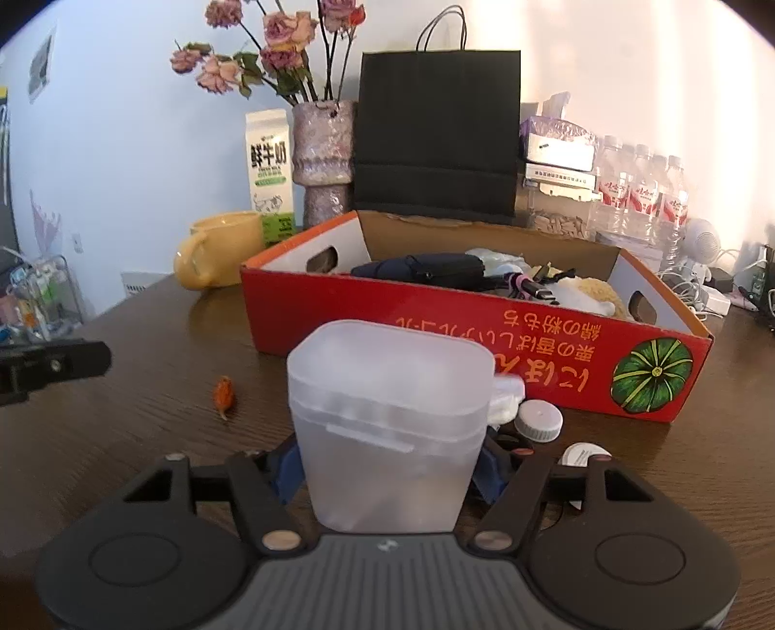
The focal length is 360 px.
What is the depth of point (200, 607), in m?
0.036
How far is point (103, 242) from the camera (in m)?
0.991
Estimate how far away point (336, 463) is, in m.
0.105
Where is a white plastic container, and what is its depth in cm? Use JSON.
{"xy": [388, 405], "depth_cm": 9.3}
